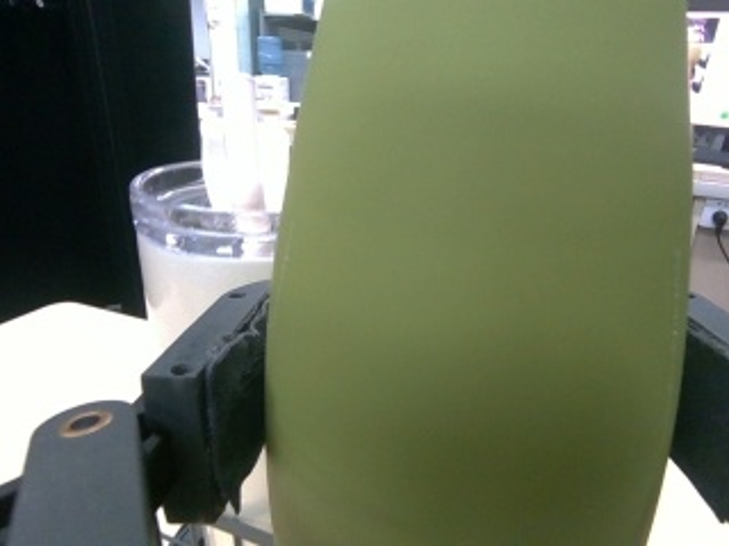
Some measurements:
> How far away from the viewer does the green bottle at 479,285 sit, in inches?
2.3
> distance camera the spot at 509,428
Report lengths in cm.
6.0
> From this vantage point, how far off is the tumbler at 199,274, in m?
0.184
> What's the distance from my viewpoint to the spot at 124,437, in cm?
6.2
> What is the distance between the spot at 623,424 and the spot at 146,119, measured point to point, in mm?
1617
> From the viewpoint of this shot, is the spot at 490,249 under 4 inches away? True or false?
true
